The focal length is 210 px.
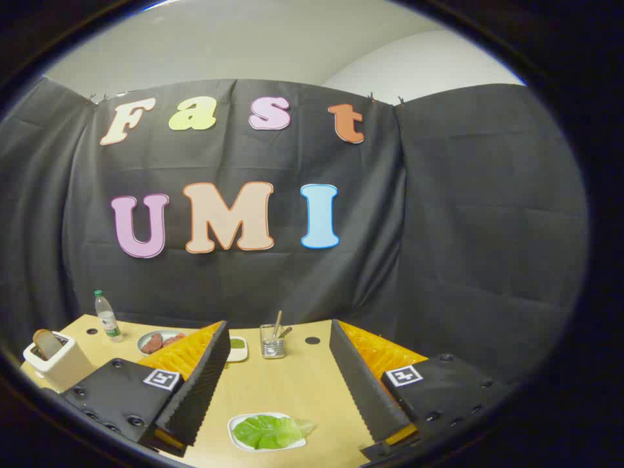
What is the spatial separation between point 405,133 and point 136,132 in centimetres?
142.6

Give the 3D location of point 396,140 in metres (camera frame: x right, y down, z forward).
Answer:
(0.495, -0.610, 1.043)

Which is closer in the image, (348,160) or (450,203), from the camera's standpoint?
(450,203)

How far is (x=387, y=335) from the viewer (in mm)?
1019

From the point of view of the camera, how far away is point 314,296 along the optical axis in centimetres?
89.7

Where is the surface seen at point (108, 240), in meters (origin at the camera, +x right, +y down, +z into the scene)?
(-0.890, 0.022, 0.623)

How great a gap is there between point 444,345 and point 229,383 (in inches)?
35.21

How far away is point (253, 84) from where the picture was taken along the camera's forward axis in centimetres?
80.9

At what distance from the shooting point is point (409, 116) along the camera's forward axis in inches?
38.52

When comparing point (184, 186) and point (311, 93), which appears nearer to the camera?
point (184, 186)

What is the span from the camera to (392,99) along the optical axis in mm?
1075

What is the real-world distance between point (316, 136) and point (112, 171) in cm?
99.1

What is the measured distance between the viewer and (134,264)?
670 millimetres

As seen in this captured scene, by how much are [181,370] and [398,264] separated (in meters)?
1.129

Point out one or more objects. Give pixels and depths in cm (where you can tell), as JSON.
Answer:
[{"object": "counter", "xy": [292, 386], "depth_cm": 42.5}, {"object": "greens", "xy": [270, 430]}, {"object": "small white tray", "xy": [235, 435]}, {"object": "toaster", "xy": [60, 364]}]

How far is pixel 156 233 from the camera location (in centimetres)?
70.6

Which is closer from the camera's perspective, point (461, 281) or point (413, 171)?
point (461, 281)

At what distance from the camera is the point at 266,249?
85.2cm
